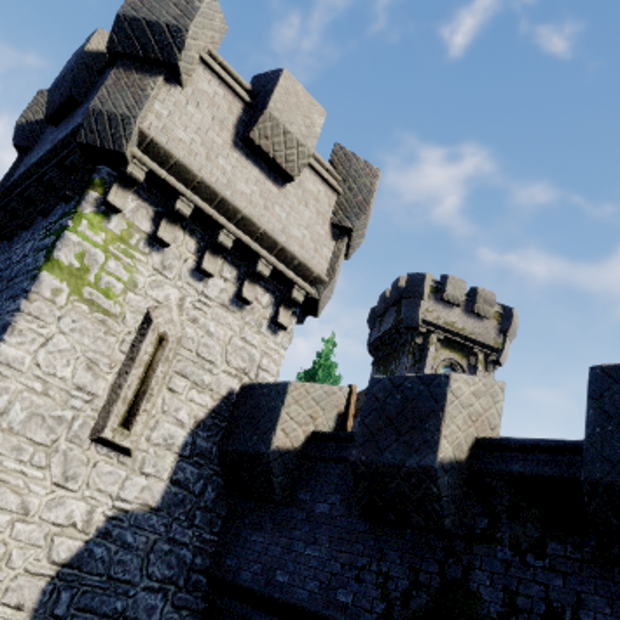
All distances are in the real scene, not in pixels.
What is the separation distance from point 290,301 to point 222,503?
4.05m

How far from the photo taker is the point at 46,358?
798cm

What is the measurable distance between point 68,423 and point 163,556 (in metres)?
2.68

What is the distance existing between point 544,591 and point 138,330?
21.7ft

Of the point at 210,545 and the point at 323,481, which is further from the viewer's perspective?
the point at 210,545

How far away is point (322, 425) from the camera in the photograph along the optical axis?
9.72 metres

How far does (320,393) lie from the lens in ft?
32.1

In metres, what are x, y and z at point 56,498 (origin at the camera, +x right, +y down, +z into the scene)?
(-3.61, 2.67, 7.86)

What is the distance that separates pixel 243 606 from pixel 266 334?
474cm

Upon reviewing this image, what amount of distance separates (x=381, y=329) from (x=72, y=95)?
30.5m

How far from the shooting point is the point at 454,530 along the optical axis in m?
6.83

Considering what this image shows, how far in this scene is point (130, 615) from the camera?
27.6ft

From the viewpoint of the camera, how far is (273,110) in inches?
415

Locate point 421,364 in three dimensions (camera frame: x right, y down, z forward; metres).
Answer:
(6.76, 3.27, 34.52)

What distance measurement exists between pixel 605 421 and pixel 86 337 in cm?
697

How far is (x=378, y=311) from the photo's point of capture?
4017 cm

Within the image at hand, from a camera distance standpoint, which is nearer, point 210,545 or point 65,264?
point 65,264

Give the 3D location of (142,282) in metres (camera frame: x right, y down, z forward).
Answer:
(-2.82, -0.48, 9.25)

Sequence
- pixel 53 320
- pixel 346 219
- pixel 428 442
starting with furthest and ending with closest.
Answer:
pixel 346 219 > pixel 53 320 > pixel 428 442

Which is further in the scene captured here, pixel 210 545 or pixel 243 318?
pixel 243 318

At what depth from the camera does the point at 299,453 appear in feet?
30.4

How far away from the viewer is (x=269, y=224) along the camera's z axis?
35.6 ft

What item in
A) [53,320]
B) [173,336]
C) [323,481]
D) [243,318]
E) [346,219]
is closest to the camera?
[53,320]
